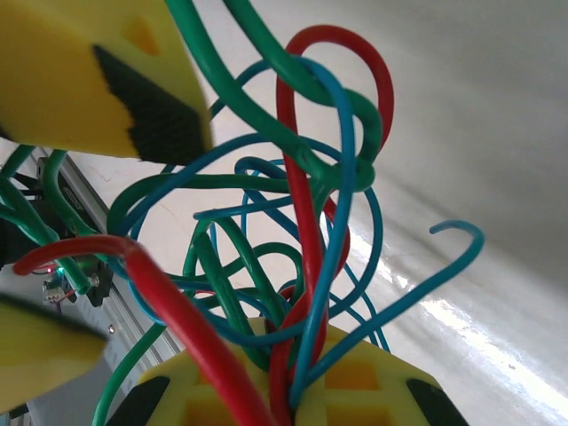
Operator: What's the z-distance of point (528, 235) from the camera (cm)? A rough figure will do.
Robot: 11 cm
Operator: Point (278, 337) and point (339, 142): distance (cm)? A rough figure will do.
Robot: 11 cm
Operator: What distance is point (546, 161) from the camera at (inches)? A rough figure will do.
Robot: 4 in
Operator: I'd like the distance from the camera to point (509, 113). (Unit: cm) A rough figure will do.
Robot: 11 cm
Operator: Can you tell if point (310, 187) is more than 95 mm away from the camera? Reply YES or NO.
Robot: NO
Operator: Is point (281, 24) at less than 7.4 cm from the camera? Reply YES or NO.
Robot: NO
